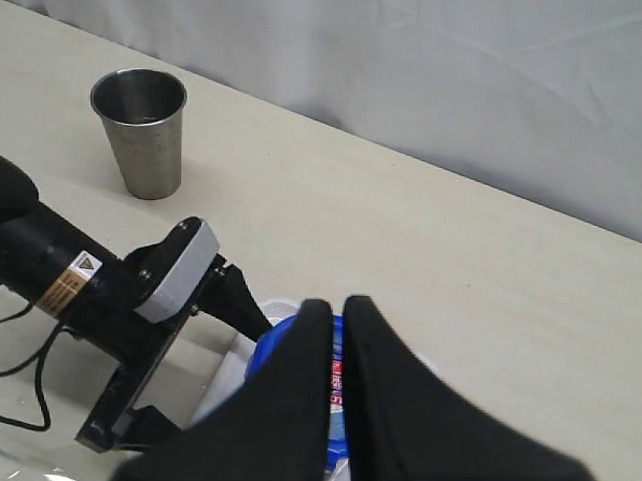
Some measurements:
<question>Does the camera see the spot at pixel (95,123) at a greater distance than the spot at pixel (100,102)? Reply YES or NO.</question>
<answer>YES</answer>
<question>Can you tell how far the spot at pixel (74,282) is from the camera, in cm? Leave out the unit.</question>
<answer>31.1</answer>
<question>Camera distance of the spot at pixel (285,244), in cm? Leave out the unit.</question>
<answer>59.9</answer>
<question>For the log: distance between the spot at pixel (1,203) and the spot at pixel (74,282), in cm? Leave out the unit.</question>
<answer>5.8</answer>
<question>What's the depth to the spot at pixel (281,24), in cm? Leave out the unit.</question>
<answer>65.6</answer>
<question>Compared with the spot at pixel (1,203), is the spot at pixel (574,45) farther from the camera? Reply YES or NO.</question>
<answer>YES</answer>
